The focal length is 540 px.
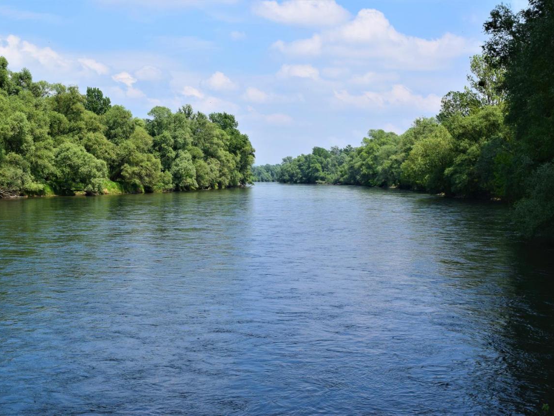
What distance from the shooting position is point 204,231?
4272 centimetres

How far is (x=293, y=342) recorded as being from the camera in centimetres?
1578

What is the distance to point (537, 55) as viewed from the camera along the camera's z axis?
2379 cm

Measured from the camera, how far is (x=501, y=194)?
63.2 metres

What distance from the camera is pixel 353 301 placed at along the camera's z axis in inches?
811

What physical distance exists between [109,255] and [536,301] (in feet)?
72.5

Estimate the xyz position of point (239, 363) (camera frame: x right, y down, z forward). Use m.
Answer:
(-0.96, 4.01, 14.11)

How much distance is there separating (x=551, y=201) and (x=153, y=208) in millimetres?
49264

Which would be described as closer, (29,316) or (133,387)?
(133,387)

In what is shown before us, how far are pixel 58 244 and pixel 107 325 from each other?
19182mm

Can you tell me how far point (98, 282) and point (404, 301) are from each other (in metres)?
13.0

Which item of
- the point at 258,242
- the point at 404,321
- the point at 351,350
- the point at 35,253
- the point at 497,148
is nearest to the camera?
the point at 351,350

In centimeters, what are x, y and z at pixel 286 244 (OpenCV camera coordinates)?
(66, 242, 3650)

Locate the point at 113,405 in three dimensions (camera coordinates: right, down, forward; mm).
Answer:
(-3478, 4195, 11663)

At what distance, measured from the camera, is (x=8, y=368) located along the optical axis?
1369 cm

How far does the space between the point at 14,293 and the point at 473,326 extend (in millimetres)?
17012

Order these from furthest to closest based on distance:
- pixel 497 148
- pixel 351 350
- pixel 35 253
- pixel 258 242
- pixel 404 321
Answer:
pixel 497 148, pixel 258 242, pixel 35 253, pixel 404 321, pixel 351 350

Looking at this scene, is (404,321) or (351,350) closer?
(351,350)

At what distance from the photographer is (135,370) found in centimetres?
1361

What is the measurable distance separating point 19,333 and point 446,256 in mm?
22612

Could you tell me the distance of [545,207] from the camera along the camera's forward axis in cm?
2886

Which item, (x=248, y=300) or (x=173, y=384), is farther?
(x=248, y=300)

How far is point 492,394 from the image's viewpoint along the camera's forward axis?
12192 mm
